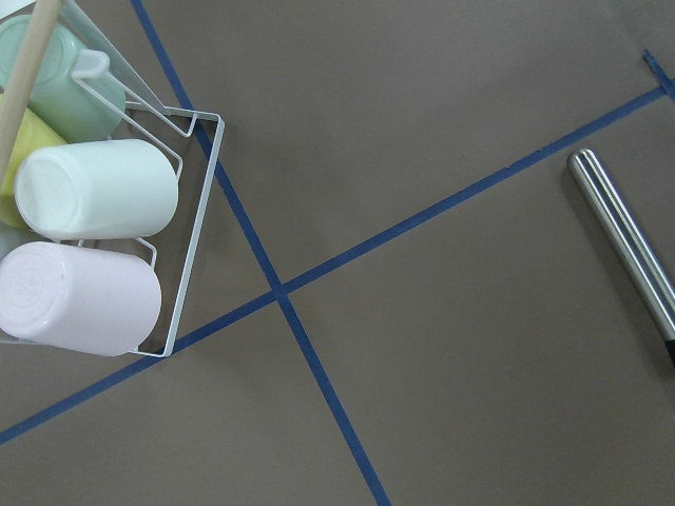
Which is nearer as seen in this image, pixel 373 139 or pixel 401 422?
pixel 401 422

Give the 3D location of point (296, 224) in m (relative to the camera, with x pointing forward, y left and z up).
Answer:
(0.448, 0.038, 0.029)

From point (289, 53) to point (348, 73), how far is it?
0.205 ft

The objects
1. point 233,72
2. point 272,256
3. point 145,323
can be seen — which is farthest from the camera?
point 233,72

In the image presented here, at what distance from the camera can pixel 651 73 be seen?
0.449 m

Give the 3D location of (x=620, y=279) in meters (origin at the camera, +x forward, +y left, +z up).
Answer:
(0.418, -0.241, -0.020)

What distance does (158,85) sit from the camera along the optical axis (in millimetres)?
484

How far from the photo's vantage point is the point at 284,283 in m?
0.439

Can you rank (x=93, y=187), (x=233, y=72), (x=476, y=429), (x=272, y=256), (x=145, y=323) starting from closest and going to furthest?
(x=93, y=187) < (x=145, y=323) < (x=476, y=429) < (x=272, y=256) < (x=233, y=72)

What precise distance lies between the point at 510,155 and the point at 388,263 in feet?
0.488

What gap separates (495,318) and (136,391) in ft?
1.043

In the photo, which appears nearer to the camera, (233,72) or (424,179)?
(424,179)

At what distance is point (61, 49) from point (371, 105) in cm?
25.7

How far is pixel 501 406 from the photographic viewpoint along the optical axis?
15.98 inches

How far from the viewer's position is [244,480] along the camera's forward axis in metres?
0.410

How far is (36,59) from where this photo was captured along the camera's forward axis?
12.22 inches

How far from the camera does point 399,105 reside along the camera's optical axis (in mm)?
462

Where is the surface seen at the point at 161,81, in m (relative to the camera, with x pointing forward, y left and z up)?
(0.485, 0.174, 0.172)

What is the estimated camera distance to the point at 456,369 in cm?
41.4

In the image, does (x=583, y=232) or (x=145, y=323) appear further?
(x=583, y=232)

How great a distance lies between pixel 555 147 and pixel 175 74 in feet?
1.210

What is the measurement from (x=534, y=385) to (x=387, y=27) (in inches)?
14.02

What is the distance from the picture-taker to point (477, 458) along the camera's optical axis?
15.74 inches
